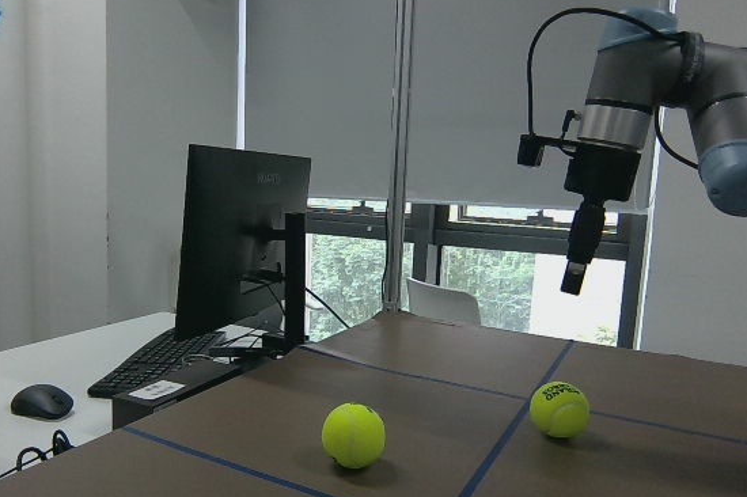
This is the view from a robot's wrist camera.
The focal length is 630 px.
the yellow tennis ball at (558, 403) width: 2.6 in
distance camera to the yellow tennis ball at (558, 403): 29.6 in
